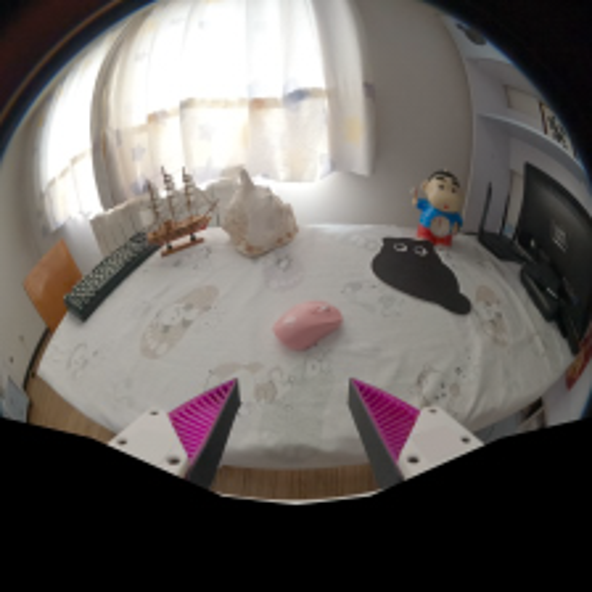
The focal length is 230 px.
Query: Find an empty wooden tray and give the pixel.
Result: not in this picture
Query: What's the distance from my viewpoint to the surface at (133, 188), in mm? Roughly is fine. Just the number.
Result: 714
Query: Ranking the surface at (225, 191) and the table @ (186, 331) by distance from the camera, which comes out farther?
Result: surface at (225, 191)
